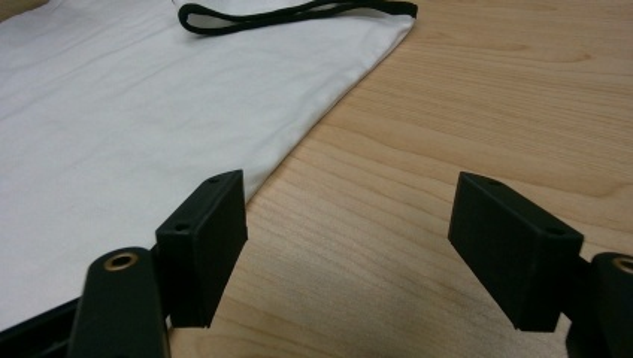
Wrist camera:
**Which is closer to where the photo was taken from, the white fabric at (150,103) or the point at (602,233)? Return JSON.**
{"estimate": "point at (602,233)"}

